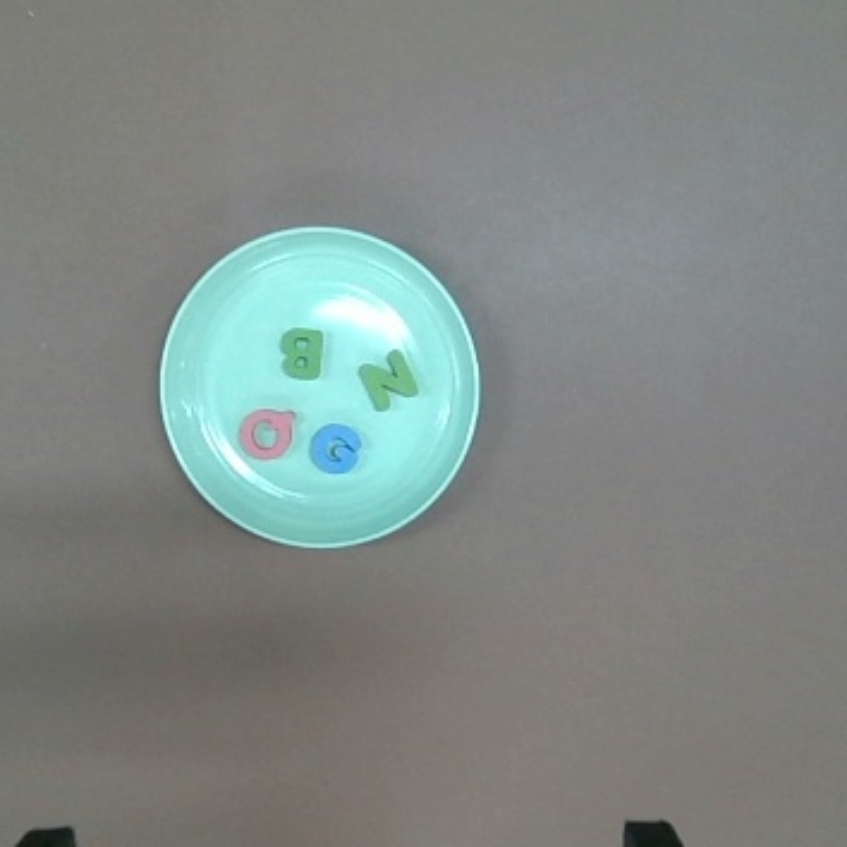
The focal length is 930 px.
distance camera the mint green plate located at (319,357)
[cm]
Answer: 59.2 centimeters
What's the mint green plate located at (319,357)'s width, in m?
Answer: 0.196 meters
